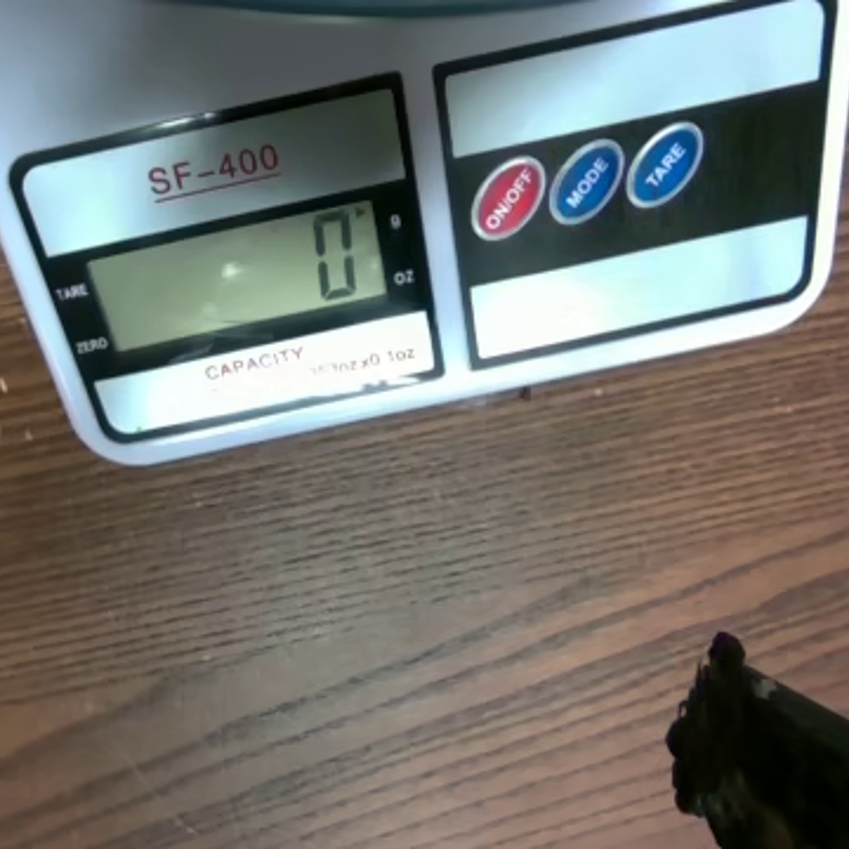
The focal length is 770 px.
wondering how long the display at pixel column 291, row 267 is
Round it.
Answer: It's about 5 cm long.
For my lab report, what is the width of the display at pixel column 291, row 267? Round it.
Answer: Probably around 2 cm.
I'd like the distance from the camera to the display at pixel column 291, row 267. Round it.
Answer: Depth: 14 cm.
